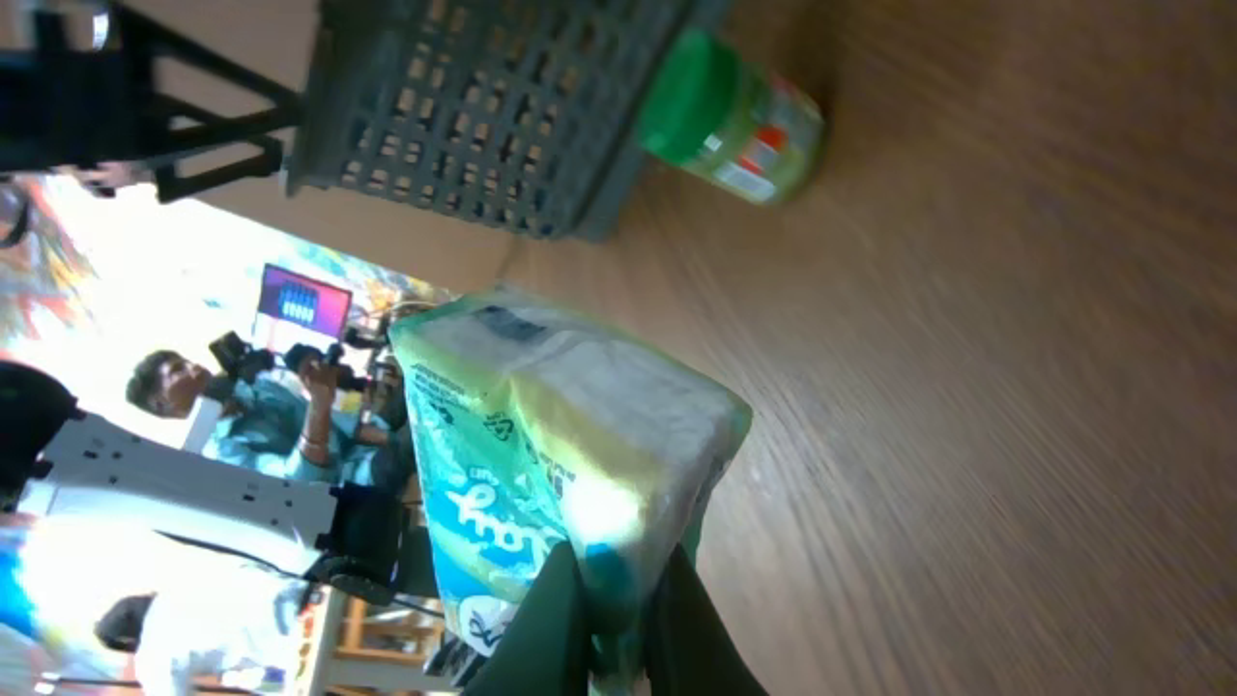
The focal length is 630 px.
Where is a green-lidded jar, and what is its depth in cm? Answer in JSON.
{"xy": [731, 124], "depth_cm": 32.6}
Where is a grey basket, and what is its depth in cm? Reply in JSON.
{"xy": [474, 93], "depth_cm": 51.1}
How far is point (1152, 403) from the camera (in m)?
0.18
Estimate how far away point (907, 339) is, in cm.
25.9
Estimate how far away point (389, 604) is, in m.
0.55
